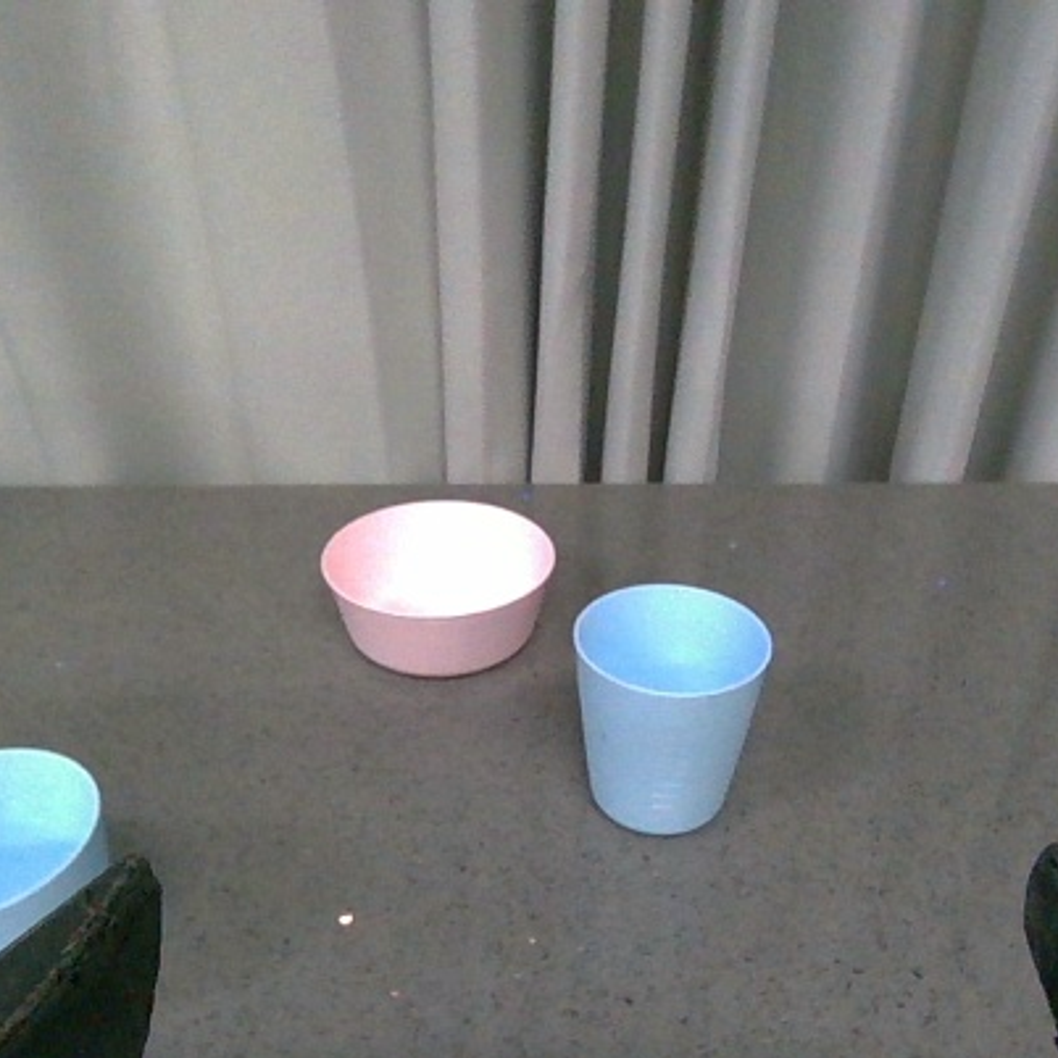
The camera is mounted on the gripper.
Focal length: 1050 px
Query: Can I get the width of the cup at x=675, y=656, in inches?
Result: Approx. 2.5 in
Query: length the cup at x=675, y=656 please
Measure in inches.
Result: Approx. 4.0 in
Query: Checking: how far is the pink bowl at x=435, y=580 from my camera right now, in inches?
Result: Approx. 23.4 in
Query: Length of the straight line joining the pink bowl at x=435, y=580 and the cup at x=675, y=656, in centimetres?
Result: Approx. 19.0 cm
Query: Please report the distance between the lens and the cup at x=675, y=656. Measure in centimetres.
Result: Approx. 44.7 cm
